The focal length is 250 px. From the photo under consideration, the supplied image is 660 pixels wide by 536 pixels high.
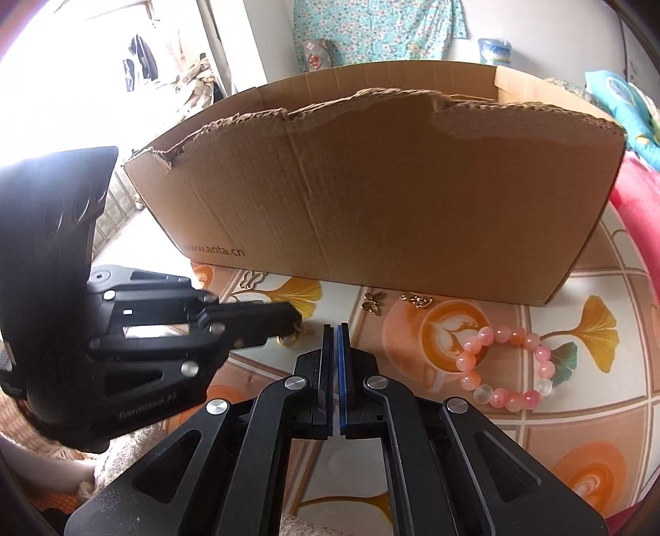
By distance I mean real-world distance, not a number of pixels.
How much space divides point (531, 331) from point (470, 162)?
10.7 centimetres

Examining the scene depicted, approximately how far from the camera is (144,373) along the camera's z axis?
75 millimetres

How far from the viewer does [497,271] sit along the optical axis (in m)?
0.12

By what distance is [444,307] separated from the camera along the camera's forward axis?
0.468ft

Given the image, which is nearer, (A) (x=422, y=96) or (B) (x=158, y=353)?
(A) (x=422, y=96)

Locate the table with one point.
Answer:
(578, 432)

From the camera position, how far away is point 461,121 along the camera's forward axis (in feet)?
0.22

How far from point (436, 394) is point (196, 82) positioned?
2.28 meters

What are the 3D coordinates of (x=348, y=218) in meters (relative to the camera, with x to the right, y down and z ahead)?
(0.006, -0.025, 0.122)

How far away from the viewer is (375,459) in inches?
3.77

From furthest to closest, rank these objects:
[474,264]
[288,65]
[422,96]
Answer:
[288,65] → [474,264] → [422,96]

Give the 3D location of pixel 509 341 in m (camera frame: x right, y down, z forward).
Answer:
(0.098, 0.040, 0.116)

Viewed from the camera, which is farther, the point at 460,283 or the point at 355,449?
the point at 460,283

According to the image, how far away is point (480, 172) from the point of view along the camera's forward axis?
80 millimetres

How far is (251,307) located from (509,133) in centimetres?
14.9

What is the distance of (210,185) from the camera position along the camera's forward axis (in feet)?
0.43

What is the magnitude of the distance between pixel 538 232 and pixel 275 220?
13.7 centimetres

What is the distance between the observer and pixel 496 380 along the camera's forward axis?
0.343ft
